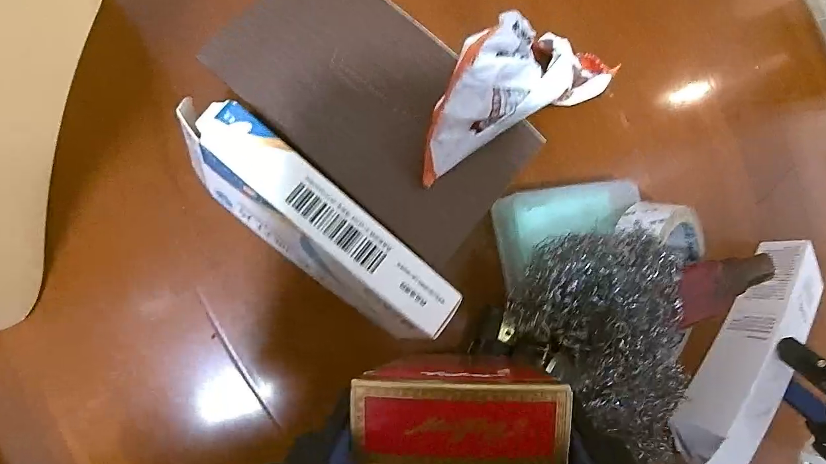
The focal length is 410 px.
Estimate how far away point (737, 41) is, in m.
0.266
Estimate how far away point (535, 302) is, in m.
0.156
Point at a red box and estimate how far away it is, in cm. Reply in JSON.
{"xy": [459, 427], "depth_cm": 9.1}
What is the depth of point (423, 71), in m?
0.147
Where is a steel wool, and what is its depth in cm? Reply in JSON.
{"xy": [595, 330], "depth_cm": 15.1}
